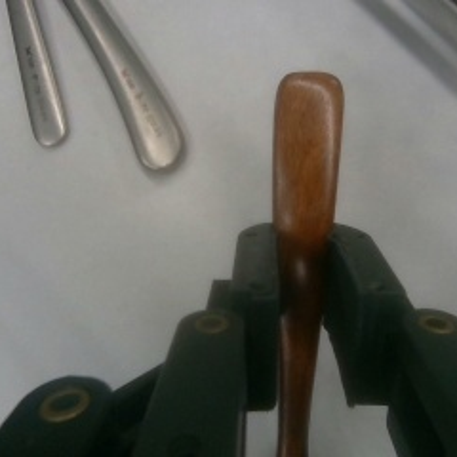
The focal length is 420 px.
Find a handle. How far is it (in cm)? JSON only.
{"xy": [157, 138], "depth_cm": 15.4}
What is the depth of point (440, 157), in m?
0.148
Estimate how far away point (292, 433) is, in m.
0.101
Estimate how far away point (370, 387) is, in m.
0.073
